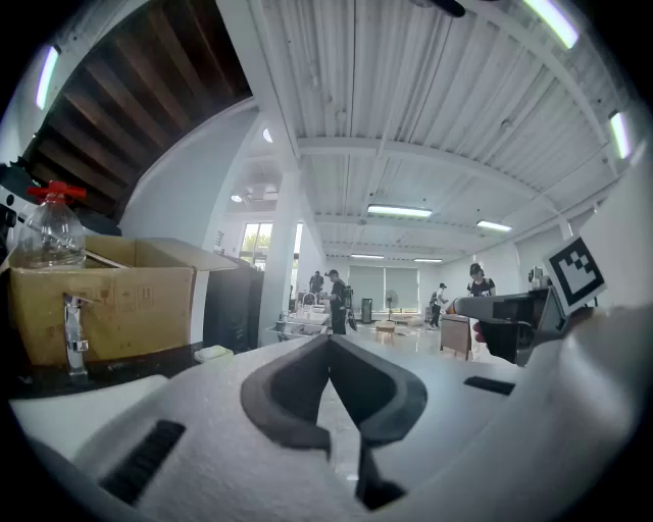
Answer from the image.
1. Give me the depth of the spot at (438, 148).
(A) 2 feet
(B) 5 feet
(B)
2. If you stretched a string from the spot at (398, 334) straight to the soap near (214, 353), how long would it be?
(A) 70 feet
(B) 15 feet
(C) 151 feet
(D) 33 feet
(B)
3. Going by depth from the camera, is the spot at (292, 178) the nearer one relative to the soap near (214, 353)?
(A) No
(B) Yes
(A)
4. If you stretched a string from the spot at (251, 338) straight to the spot at (292, 178), how long would it be?
(A) 6 feet
(B) 10 feet
(A)
5. Determine the additional camera distance of the spot at (432, 271) over the spot at (251, 338).
(A) 12 feet
(B) 40 feet
(C) 22 feet
(A)
6. How far is the spot at (279, 146) from me, looking through this camera?
(A) 5 feet
(B) 2 feet
(C) 8 feet
(D) 3 feet
(A)
7. Find the distance between the spot at (398, 334) and the camera.
(A) 13 feet
(B) 8 feet
(A)
